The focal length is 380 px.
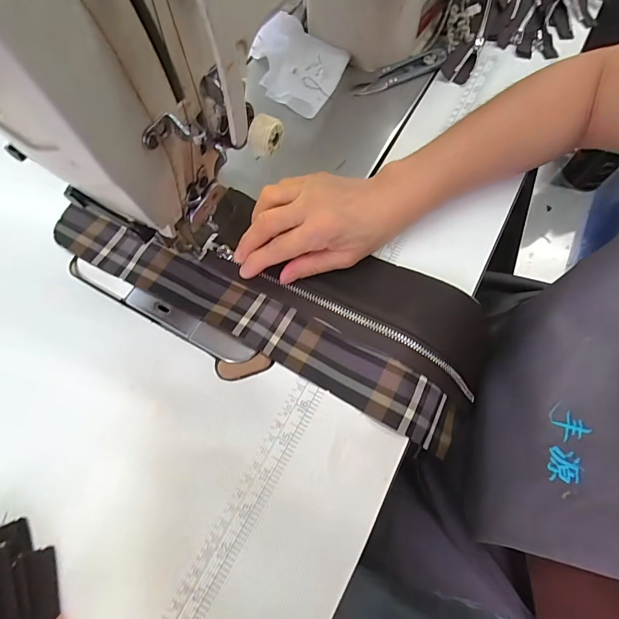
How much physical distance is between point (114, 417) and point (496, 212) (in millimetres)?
351

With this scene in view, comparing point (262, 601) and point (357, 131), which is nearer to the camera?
point (262, 601)

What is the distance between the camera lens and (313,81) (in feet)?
1.178

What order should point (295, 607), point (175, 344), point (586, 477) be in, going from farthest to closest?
point (175, 344)
point (295, 607)
point (586, 477)

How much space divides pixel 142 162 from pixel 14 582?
254mm

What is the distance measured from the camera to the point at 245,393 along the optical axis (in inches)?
10.84

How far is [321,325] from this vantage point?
289mm

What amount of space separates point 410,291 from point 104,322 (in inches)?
9.50

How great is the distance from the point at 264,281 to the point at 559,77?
29.2cm

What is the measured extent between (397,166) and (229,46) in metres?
0.198

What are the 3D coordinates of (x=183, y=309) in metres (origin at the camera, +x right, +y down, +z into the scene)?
(-0.099, 0.000, 0.297)

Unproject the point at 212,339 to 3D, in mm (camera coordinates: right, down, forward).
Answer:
(-74, 23, 289)

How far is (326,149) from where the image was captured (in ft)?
1.279

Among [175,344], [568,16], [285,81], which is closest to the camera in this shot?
[175,344]

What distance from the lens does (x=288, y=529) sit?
242 mm

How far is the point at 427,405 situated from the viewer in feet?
0.889

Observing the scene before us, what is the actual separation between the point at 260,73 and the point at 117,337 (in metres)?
0.294

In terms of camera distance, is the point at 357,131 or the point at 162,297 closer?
the point at 162,297

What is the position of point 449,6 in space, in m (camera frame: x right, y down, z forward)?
(0.145, -0.313, 0.390)

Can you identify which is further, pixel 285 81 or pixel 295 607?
pixel 285 81

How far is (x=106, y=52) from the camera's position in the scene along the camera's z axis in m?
0.131

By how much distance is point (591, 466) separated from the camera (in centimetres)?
18.6

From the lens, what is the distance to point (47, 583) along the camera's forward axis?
22.7cm
